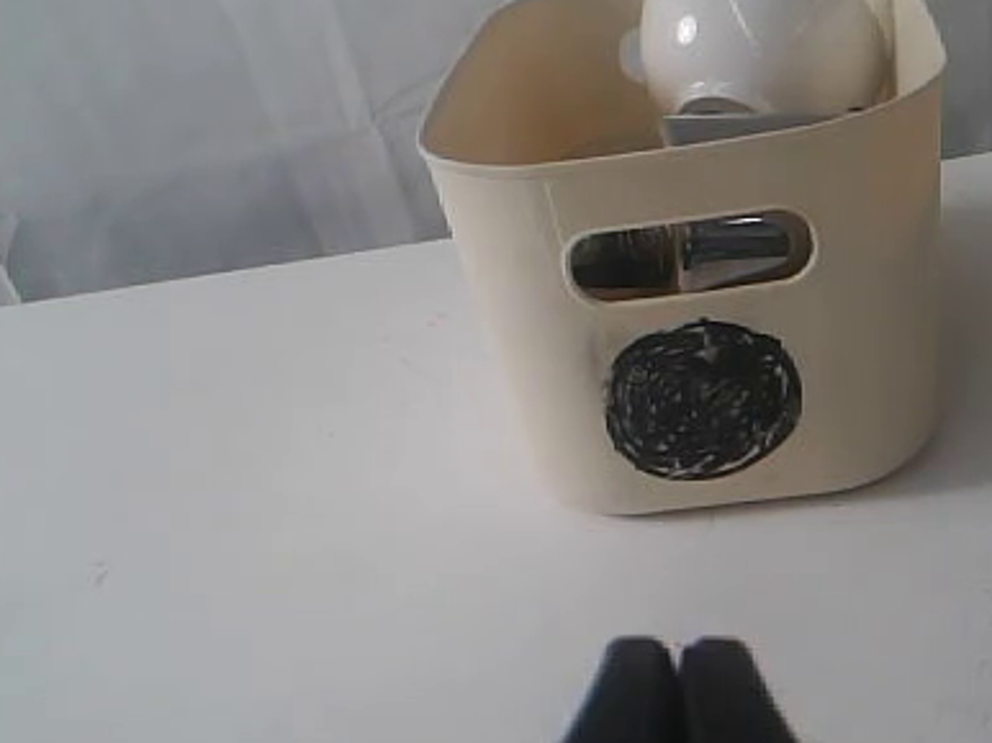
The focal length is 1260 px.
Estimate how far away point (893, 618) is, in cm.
39.4
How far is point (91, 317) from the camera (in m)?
0.721
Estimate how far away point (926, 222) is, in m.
0.415
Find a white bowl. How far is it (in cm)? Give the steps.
Location: (751, 26)
Edges: (641, 25), (880, 30)
Size in the image = √((880 − 641)² + (30 − 25)²) = 239 px
Physical size ≈ 10.2 cm
Depth = focal length × physical size ÷ size in the image = 1260 × 10.2 ÷ 239 = 53.8 cm
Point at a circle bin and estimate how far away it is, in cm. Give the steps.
Location: (792, 386)
Edges: (469, 273), (939, 200)
Size in the image = √((939 − 469)² + (273 − 200)²) = 476 px
Physical size ≈ 15.5 cm
Depth = focal length × physical size ÷ size in the image = 1260 × 15.5 ÷ 476 = 41.0 cm
